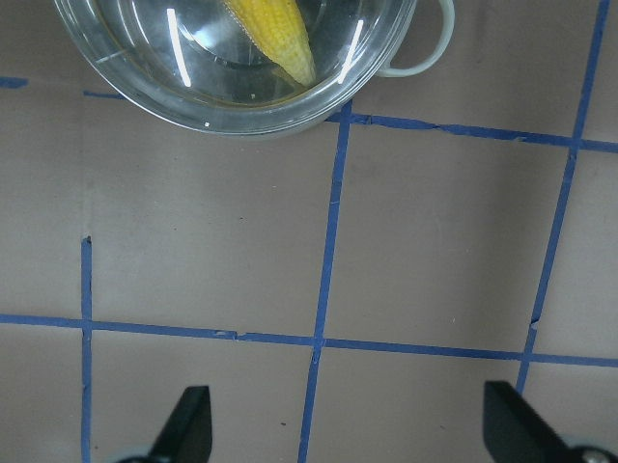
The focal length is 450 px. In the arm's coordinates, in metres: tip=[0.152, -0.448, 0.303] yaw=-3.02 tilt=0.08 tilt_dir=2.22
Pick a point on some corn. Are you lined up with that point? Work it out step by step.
Corn: at (273, 24)
Spot straight below the gripper: (312, 241)
Error right in the picture ~ -0.029 m
Error up in the picture ~ 0.182 m
Picture right, in the arm's axes = (cos(yaw), sin(yaw)) = (cos(-3.02), sin(-3.02)) = (-0.993, -0.121)
Picture up, in the arm's axes = (-sin(yaw), cos(yaw)) = (0.121, -0.993)
Move = error right * picture right + error up * picture up = -0.029 * (-0.993, -0.121) + 0.182 * (0.121, -0.993) = (0.051, -0.177) m
Target = tip + move = (0.152, -0.448) + (0.051, -0.177) = (0.203, -0.625) m
Length of the move = sqrt(0.051**2 + (-0.177)**2) = 0.184 m
Lined up (within 0.02 m)? 0.184 >= 0.02, so no
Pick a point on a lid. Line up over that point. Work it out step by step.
Lid: at (189, 60)
Spot straight below the gripper: (312, 241)
Error right in the picture ~ -0.106 m
Error up in the picture ~ 0.171 m
Picture right, in the arm's axes = (cos(yaw), sin(yaw)) = (cos(-3.02), sin(-3.02)) = (-0.993, -0.121)
Picture up, in the arm's axes = (-sin(yaw), cos(yaw)) = (0.121, -0.993)
Move = error right * picture right + error up * picture up = -0.106 * (-0.993, -0.121) + 0.171 * (0.121, -0.993) = (0.126, -0.157) m
Target = tip + move = (0.152, -0.448) + (0.126, -0.157) = (0.278, -0.605) m
Length of the move = sqrt(0.126**2 + (-0.157)**2) = 0.201 m
Lined up before moving (within 0.02 m)? 0.201 >= 0.02, so no
